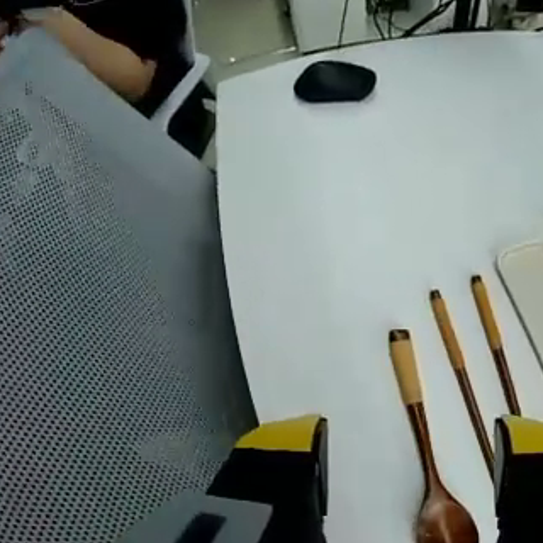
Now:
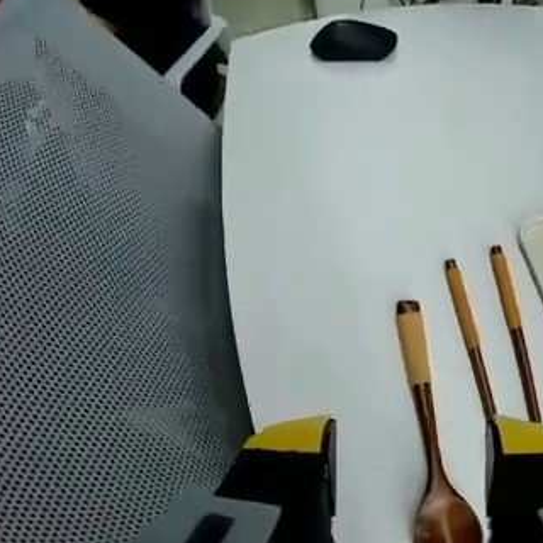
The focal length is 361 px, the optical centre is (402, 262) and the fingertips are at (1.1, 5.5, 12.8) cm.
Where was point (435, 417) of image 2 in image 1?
[428, 432]
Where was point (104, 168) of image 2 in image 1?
[108, 217]
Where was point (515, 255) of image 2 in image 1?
[493, 282]
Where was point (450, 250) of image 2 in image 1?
[433, 280]
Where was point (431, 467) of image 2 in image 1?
[428, 476]
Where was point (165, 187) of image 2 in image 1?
[166, 231]
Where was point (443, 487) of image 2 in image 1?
[440, 493]
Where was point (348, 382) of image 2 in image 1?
[348, 405]
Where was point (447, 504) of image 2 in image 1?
[444, 508]
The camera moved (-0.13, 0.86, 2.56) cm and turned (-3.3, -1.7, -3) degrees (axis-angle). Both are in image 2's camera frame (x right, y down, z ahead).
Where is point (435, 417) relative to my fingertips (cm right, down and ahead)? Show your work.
Same point in image 1: (428, 432)
Lens distortion: too large to triangulate
Depth ≈ 20.3 cm
Right of the camera ≈ 2.0 cm
Down from the camera ≈ 9.3 cm
Offset = (right, down, depth) - fingertips = (2.0, 9.3, 20.3) - (1.1, 5.5, 12.8) = (0.9, 3.8, 7.5) cm
Would closing now pinch that exact spot? no
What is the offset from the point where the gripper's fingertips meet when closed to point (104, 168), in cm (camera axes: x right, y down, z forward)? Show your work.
Same point in image 1: (108, 217)
Lens distortion: too large to triangulate
Depth ≈ 18.0 cm
Right of the camera ≈ -20.8 cm
Down from the camera ≈ -6.6 cm
Offset = (right, down, depth) - fingertips = (-20.8, -6.6, 18.0) - (1.1, 5.5, 12.8) = (-21.9, -12.1, 5.2) cm
Would closing now pinch that exact spot? no
